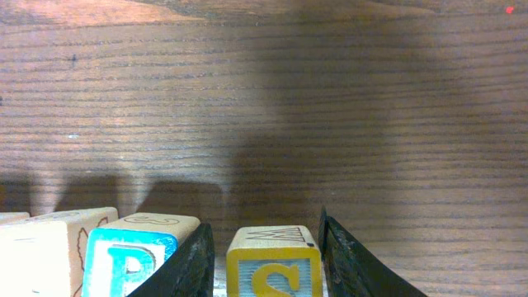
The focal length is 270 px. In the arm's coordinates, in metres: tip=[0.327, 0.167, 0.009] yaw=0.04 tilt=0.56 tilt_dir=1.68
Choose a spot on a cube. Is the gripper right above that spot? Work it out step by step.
Cube: pixel (274, 255)
Going straight down, the gripper lands at: (260, 245)
Error right in the image ≈ 0.004 m
Error up in the image ≈ 0.002 m
Image right, in the arm's axes = (cos(yaw), sin(yaw)) = (cos(0.04), sin(0.04)) = (0.999, 0.040)
Image up, in the arm's axes = (-sin(yaw), cos(yaw)) = (-0.040, 0.999)
Move = error right * image right + error up * image up = 0.004 * (0.999, 0.040) + 0.002 * (-0.040, 0.999) = (0.004, 0.002) m
Target = tip + move = (0.327, 0.167) + (0.004, 0.002) = (0.331, 0.169) m
Distance to move = sqrt(0.004^2 + 0.002^2) = 0.004 m
Lined up (within 0.02 m)? 0.004 < 0.02, so yes
